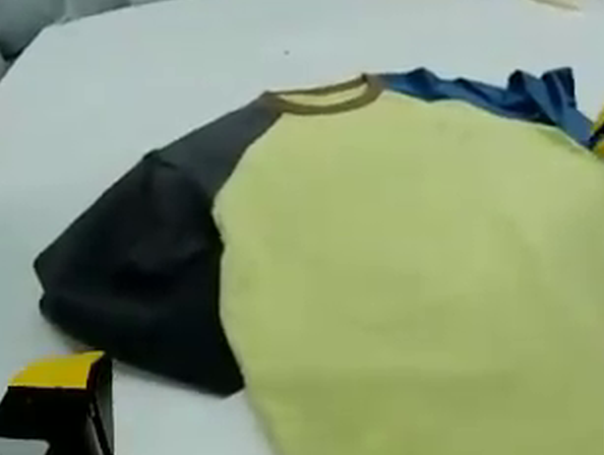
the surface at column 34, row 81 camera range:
21 inches
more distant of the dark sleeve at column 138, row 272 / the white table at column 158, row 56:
the white table
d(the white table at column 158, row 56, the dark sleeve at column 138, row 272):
18 inches
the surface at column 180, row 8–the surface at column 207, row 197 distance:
29 inches
